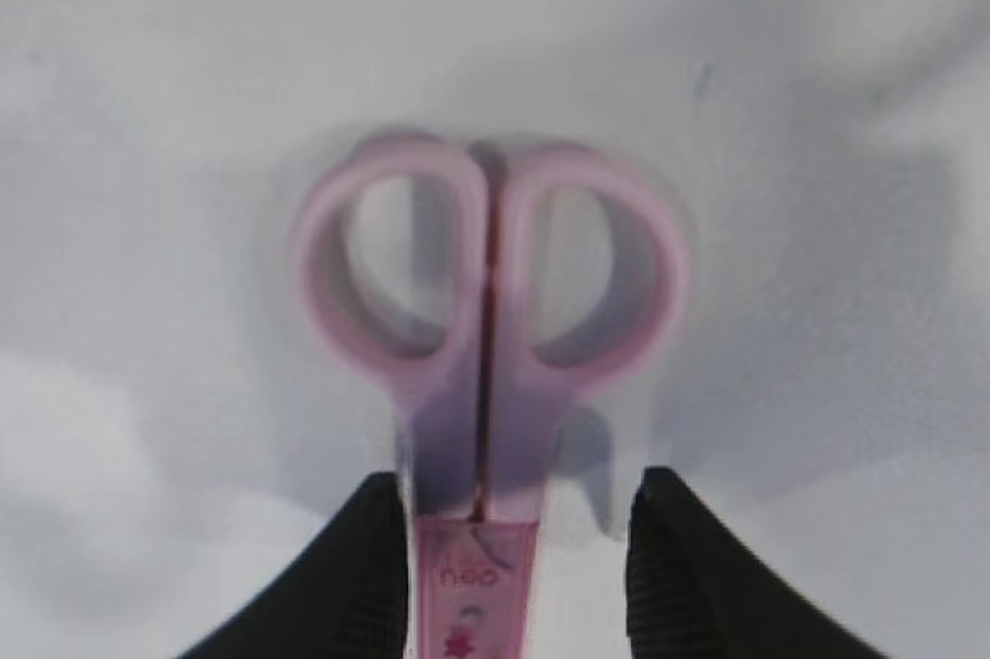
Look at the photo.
The end effector points straight at the scissors @ column 484, row 337 after shifting 0.4 centimetres left and 2.3 centimetres up.
The approach-axis offset between the TCP and the scissors @ column 484, row 337 is 0.6 centimetres.
